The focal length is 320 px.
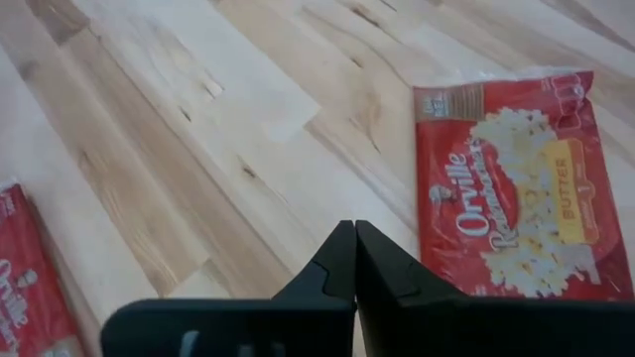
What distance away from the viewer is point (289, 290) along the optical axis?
6.2 cm

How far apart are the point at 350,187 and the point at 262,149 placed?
0.237 ft

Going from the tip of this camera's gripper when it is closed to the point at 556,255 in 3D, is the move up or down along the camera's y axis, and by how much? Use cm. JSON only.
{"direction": "down", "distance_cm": 2.4}

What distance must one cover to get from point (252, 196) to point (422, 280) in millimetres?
178

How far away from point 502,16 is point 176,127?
0.882 feet

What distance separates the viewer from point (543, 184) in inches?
7.40

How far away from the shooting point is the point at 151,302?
0.118 ft

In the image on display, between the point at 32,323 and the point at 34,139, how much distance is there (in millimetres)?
157

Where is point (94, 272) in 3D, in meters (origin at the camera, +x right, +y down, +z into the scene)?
(-0.163, 0.067, 0.229)

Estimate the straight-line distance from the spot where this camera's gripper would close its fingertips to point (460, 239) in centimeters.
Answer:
10.5

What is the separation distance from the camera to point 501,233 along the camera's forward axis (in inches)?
7.18

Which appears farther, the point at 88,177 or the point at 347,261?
the point at 88,177

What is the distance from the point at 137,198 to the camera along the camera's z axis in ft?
0.794

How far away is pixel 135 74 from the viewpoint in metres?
0.279

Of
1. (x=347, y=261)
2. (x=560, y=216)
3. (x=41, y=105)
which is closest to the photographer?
(x=347, y=261)

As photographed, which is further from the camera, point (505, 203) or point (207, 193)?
point (207, 193)

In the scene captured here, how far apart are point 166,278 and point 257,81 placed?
0.529ft

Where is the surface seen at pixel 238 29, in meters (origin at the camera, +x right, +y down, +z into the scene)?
(-0.071, -0.131, 0.278)

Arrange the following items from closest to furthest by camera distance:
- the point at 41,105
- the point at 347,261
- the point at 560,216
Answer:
the point at 347,261, the point at 560,216, the point at 41,105

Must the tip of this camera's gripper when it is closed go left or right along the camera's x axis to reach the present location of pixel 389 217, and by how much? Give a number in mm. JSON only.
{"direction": "right", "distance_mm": 34}

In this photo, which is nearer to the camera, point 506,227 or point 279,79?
point 506,227

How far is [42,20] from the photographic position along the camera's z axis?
0.317 metres

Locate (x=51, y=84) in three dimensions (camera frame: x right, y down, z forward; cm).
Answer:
(-24.6, -8.7, 29.0)

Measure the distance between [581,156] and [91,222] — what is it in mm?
337

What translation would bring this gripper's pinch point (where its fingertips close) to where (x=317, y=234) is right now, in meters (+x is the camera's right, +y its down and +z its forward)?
(-0.013, 0.018, 0.105)

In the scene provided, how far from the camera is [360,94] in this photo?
0.241 metres

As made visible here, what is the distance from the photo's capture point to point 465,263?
0.181 metres
